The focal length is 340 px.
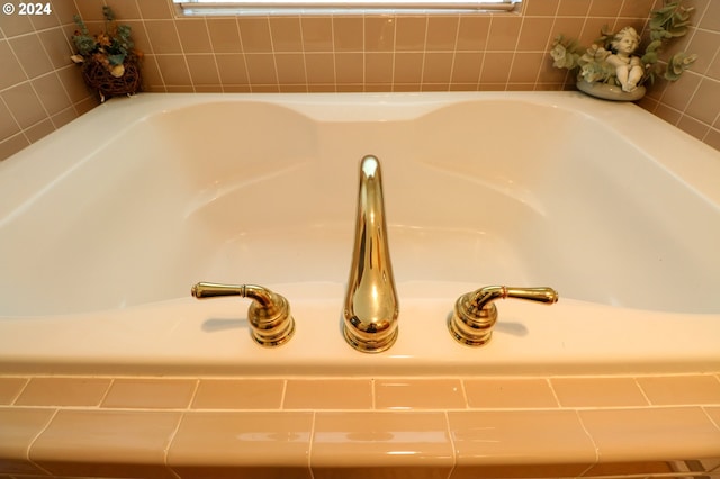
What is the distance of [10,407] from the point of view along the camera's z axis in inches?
14.5

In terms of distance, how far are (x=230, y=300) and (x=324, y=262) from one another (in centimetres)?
63

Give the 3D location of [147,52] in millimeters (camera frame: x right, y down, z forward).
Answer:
(-672, -593, 1071)

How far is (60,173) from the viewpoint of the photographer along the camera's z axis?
74 cm

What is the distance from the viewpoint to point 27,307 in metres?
0.60

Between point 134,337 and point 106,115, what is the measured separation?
0.90m

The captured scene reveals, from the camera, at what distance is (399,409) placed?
0.37 m

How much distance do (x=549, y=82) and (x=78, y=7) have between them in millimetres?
1480

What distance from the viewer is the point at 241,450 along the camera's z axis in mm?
335

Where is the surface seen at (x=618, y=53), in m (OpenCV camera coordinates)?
(0.77, -0.56, 1.01)

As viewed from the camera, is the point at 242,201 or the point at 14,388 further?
the point at 242,201

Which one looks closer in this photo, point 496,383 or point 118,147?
point 496,383

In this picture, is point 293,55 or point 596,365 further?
point 293,55

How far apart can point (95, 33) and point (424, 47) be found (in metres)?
1.02

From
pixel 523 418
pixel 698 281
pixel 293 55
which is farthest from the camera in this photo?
pixel 293 55

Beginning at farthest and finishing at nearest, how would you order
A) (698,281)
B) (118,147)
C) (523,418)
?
(118,147) → (698,281) → (523,418)

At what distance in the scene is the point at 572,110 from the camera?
1.01 meters

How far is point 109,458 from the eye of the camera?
34cm

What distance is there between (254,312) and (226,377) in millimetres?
88

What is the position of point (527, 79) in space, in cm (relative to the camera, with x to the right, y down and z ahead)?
(55, -53, 112)

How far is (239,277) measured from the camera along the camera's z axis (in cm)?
104

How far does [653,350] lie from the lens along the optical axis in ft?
1.29

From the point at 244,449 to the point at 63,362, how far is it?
0.24m
